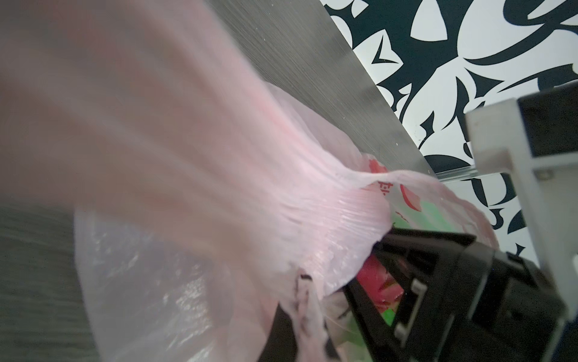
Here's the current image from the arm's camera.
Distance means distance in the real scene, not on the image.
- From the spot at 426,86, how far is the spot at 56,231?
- They're about 74.1 centimetres apart.
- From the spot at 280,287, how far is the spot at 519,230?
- They're about 88.9 centimetres apart.
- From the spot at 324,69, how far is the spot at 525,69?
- They're about 53.7 centimetres apart.
